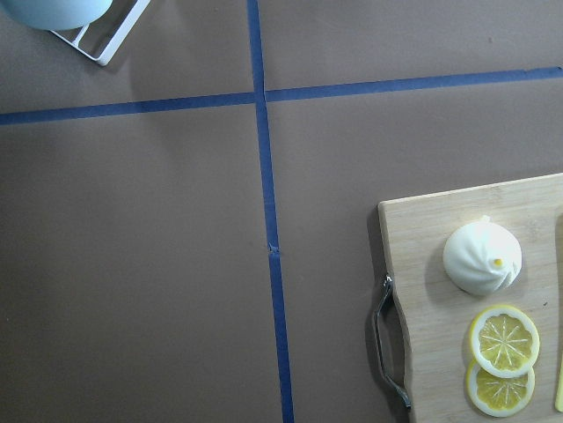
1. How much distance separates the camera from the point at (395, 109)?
35.9 cm
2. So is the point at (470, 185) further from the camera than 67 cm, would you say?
no
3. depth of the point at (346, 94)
36.0 cm
